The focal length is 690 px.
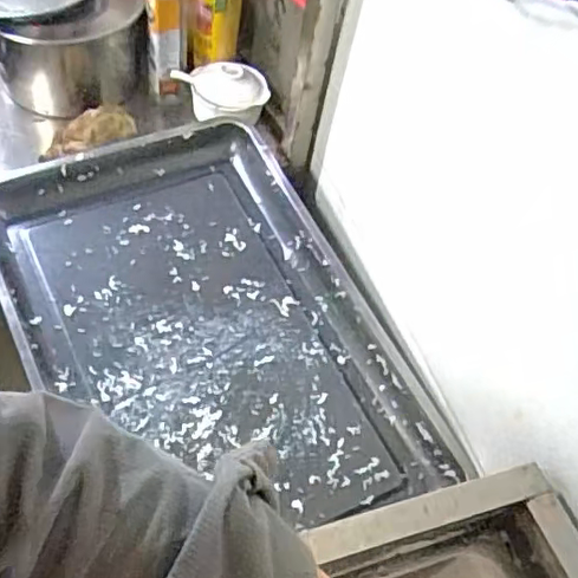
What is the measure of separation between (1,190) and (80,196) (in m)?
0.100

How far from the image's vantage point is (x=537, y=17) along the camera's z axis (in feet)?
1.847

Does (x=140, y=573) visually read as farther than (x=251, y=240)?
No

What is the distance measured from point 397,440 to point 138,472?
1.872 feet

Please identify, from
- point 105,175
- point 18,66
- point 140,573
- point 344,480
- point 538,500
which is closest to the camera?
point 140,573

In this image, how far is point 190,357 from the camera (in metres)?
0.812

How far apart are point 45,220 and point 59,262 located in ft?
0.204

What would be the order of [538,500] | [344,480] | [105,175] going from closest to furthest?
[538,500] < [344,480] < [105,175]

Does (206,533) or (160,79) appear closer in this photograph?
(206,533)

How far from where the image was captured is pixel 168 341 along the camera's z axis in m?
0.823

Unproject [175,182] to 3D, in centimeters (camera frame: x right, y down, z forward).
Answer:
(-15.7, -14.5, 94.3)

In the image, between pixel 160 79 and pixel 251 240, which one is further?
pixel 160 79

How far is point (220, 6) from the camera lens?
0.996 meters

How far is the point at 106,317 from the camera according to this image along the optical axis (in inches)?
32.36

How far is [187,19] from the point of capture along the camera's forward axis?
1001mm

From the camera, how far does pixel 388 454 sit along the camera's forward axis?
2.575ft

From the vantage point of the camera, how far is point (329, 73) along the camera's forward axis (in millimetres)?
909

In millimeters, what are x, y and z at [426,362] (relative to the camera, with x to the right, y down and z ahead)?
(164, 90, 854)

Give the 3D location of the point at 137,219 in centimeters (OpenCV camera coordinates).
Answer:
(-20.1, -9.1, 90.1)

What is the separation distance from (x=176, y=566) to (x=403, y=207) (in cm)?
74.1

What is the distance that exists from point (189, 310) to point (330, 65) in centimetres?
35.9

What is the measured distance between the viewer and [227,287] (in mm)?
872

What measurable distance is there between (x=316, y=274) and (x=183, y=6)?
16.99 inches
